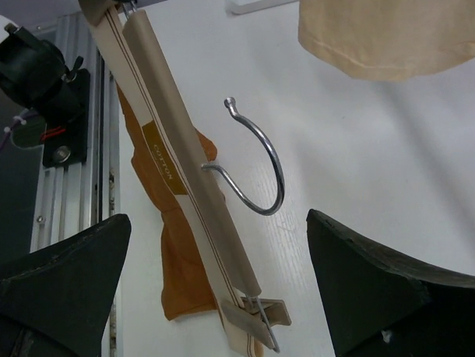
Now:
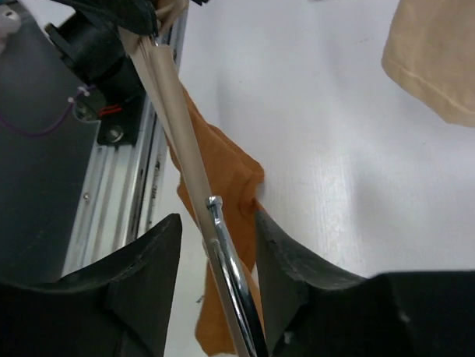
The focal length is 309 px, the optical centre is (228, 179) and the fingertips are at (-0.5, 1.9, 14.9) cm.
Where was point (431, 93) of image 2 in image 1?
[337, 57]
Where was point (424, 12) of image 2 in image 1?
out of view
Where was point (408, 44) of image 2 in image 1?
[314, 18]
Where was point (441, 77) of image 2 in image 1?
[341, 42]
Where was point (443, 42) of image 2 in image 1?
[337, 13]
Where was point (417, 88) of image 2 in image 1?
[327, 54]
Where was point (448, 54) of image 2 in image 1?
[342, 22]
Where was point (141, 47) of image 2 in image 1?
[108, 18]
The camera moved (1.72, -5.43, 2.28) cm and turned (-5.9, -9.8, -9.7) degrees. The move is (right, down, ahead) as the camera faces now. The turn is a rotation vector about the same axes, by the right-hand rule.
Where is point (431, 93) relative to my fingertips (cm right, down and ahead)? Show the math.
Same point in image 1: (337, 57)
Lens distortion: small
With the camera's turn undone = (337, 57) rotated by (5.9, 9.8, 9.7) degrees = (433, 34)
Shift in y = 34 − 93 = -59 px
Pixels from centre = 34 − 179 = -145 px
Depth = (focal length × move down − pixels from centre × move ahead) / shift = (309 × (-5.43) − (-145) × 2.28) / (-59) = (-1677.87 − (-330.6)) / (-59) = -1347.27 / (-59) = 22.8 cm
Right of the camera ≈ 15.2 cm
Down from the camera ≈ -6.4 cm
From the fingertips = (right, down, depth) − fingertips = (15.2, -6.4, 22.8) − (-0.5, 1.9, 14.9) = (15.7, -8.3, 7.9) cm
Is that point where the fingertips would close? no
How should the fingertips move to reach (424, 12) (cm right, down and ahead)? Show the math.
Same point in image 1: out of view, so can't triangulate
Depth by eye ≈ 19.4 cm
Right of the camera ≈ 12.5 cm
Down from the camera ≈ -10.7 cm
From the fingertips = (right, down, depth) − fingertips = (12.5, -10.7, 19.4) − (-0.5, 1.9, 14.9) = (13.0, -12.6, 4.5) cm
Is that point where the fingertips would close? no
